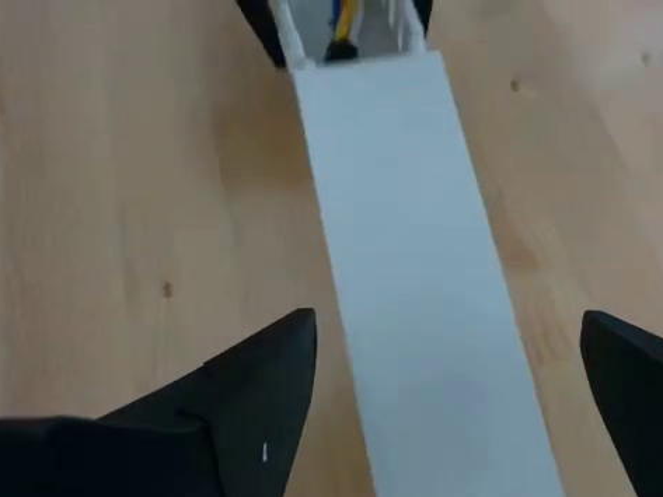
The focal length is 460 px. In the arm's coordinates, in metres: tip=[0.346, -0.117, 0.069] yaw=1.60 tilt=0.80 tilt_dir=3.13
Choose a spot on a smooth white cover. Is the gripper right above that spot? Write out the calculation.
Smooth white cover: at (419, 252)
Where the gripper would land: (435, 352)
Gap right in the picture ≈ -0.004 m
Gap up in the picture ≈ 0.029 m
Picture right, in the arm's axes = (cos(yaw), sin(yaw)) = (cos(1.60), sin(1.60)) = (-0.029, 1.000)
Picture up, in the arm's axes = (-sin(yaw), cos(yaw)) = (-1.000, -0.029)
Move = gap right × picture right + gap up × picture up = -0.004 × (-0.029, 1.000) + 0.029 × (-1.000, -0.029) = (-0.029, -0.005) m
New position = tip + move = (0.346, -0.117) + (-0.029, -0.005) = (0.317, -0.122) m
Length of the move = √((-0.029)² + (-0.005)²) = 0.029 m
Lined up (within 0.02 m)? 0.029 ≥ 0.02, so no
